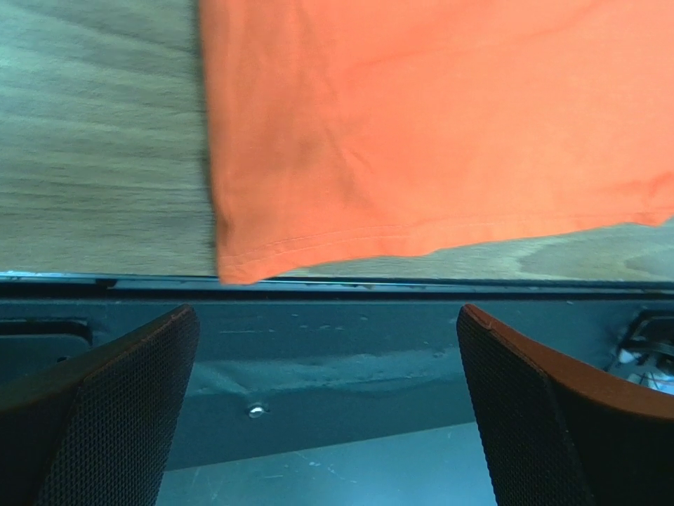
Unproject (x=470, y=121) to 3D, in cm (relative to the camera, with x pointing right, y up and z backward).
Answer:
(6.3, 6.2, -21.6)

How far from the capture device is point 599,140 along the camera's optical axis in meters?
0.25

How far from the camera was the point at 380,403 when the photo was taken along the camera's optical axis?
0.31 m

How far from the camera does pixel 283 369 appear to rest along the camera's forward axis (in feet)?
0.86

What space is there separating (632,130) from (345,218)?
0.18m

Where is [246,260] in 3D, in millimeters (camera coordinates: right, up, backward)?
(-42, -4, -214)

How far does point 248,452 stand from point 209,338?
0.10 meters

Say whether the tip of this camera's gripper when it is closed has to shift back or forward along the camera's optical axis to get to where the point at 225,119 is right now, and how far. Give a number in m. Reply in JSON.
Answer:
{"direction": "forward", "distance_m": 0.027}

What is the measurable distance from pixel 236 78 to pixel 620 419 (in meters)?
0.16

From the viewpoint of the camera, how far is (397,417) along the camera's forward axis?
0.33 metres

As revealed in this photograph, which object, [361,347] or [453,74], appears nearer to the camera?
[453,74]

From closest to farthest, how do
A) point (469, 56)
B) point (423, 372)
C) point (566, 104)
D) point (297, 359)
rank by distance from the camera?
point (469, 56), point (566, 104), point (297, 359), point (423, 372)

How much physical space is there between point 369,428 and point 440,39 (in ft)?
0.83

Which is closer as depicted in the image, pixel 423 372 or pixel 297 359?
pixel 297 359

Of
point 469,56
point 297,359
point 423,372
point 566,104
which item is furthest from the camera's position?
point 423,372

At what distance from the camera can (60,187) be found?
168mm

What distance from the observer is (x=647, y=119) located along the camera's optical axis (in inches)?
10.12

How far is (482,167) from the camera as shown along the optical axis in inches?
9.21

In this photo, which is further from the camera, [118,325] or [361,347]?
[361,347]

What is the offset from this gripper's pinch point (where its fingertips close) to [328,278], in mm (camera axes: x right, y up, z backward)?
(-1, 7, -93)

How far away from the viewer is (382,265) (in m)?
0.25

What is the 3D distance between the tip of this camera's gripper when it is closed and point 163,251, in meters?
0.09

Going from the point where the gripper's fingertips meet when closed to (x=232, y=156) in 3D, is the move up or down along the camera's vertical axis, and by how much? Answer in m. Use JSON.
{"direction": "up", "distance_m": 0.060}

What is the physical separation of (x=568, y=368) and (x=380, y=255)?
154 mm

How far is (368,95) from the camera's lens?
190 millimetres

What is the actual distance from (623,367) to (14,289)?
463 mm

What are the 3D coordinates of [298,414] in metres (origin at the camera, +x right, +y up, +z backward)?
(-0.024, -0.102, -0.286)
